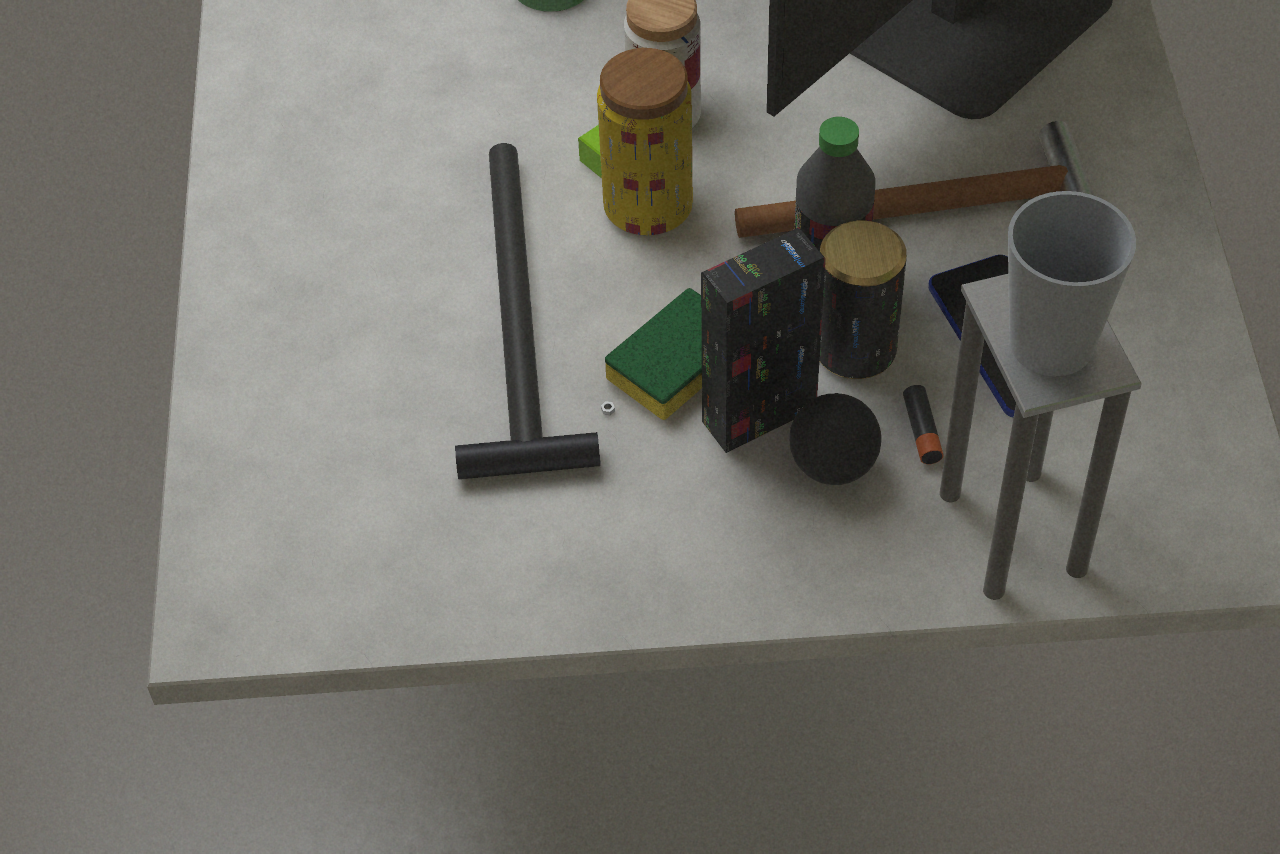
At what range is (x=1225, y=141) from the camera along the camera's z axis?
3131mm

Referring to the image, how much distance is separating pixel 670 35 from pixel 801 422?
372mm

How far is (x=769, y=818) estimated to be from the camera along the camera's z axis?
2516 millimetres

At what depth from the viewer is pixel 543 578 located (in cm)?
165.9

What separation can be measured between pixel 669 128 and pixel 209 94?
1.527ft

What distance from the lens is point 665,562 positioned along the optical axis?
166.5 centimetres

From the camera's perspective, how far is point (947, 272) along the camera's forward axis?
1818 mm

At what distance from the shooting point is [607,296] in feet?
5.983

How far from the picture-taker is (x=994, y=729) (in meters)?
2.577

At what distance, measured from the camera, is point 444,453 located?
1.732m

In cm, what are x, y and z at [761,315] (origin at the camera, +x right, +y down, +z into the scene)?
(8.8, -8.1, 161.3)

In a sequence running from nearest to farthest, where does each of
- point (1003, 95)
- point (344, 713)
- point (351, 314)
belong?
1. point (351, 314)
2. point (1003, 95)
3. point (344, 713)

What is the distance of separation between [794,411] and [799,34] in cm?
30.0

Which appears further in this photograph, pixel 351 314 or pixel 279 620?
pixel 351 314

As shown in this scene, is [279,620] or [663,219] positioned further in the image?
[663,219]

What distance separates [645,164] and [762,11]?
0.309 metres

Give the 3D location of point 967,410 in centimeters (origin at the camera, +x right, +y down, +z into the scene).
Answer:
(23.6, -1.2, 159.9)
